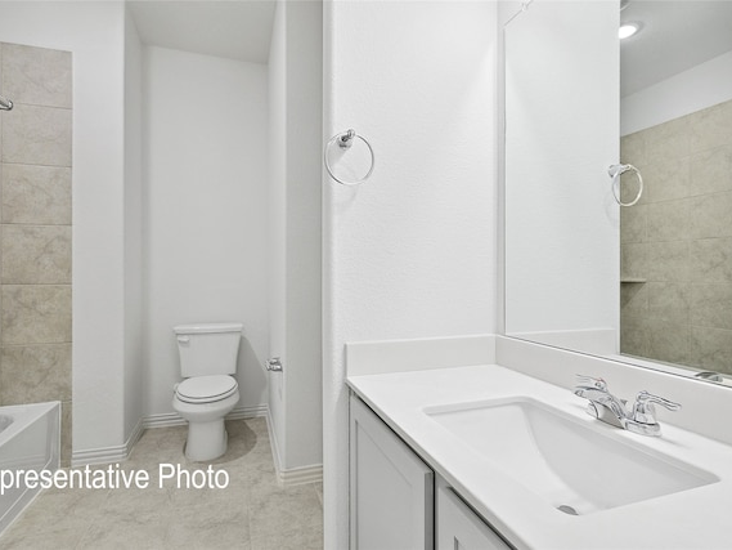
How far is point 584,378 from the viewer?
92 cm

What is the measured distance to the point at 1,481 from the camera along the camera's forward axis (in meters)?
1.68

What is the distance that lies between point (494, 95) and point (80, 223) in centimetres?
223

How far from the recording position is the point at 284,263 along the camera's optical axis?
200 cm

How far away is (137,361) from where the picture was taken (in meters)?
2.61

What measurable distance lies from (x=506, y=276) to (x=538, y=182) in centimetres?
32

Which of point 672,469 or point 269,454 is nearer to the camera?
point 672,469

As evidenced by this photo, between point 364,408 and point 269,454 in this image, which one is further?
point 269,454

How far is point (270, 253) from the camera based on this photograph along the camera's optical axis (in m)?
2.79

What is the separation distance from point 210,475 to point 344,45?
84.4 inches

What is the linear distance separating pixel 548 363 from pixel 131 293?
94.6 inches

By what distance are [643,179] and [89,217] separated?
8.39 feet

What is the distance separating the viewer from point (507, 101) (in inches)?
52.7

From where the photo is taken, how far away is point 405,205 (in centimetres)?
127

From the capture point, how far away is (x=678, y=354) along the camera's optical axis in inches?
34.3

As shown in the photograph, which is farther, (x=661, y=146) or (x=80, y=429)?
(x=80, y=429)

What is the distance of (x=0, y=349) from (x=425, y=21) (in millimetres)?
2609

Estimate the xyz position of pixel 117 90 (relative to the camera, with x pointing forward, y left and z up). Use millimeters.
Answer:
(2241, 1422, 1054)

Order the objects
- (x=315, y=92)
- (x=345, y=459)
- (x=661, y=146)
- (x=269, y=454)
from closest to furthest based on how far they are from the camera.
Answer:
1. (x=661, y=146)
2. (x=345, y=459)
3. (x=315, y=92)
4. (x=269, y=454)

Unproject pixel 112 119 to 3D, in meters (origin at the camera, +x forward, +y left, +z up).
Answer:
(2.24, 1.45, 0.89)

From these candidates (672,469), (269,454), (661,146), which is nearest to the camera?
(672,469)

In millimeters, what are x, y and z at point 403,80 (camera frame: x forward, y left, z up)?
(1261, -120, 624)

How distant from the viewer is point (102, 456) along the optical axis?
88.1 inches
